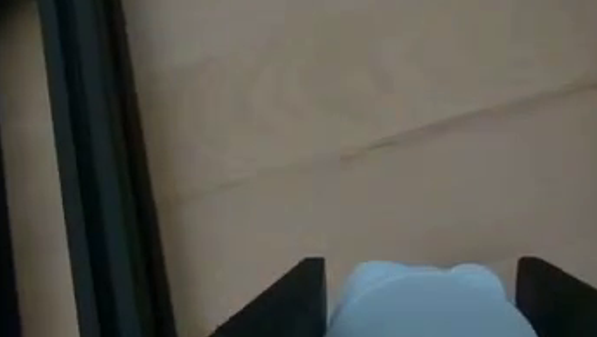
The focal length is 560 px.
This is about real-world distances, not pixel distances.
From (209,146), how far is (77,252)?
0.053 metres

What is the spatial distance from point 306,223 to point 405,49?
2.62 inches

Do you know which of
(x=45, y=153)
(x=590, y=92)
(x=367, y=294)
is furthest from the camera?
(x=45, y=153)

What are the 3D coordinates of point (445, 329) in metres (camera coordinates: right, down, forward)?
(0.022, 0.024, 0.083)

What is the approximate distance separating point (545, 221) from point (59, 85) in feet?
0.540

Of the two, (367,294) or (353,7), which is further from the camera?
(353,7)

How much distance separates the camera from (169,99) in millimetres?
209

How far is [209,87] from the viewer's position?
0.205m

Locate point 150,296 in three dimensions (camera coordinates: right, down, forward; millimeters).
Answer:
(-46, 41, 184)

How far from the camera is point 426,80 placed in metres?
0.183

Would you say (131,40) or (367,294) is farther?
(131,40)

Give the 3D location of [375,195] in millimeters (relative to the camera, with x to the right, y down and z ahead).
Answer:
(25, 9, 179)

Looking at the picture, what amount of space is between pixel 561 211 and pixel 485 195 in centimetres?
2.3

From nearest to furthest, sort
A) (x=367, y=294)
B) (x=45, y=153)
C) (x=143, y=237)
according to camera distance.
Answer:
(x=367, y=294)
(x=143, y=237)
(x=45, y=153)

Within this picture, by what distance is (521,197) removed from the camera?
0.166 metres

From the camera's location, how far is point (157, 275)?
0.189 m

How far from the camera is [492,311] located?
8.1cm

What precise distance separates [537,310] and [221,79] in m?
0.145

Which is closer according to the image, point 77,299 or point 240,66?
point 77,299

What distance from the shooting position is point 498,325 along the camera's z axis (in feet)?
0.261

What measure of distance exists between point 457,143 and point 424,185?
17 millimetres

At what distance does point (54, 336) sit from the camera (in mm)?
200

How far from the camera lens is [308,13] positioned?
0.201 m
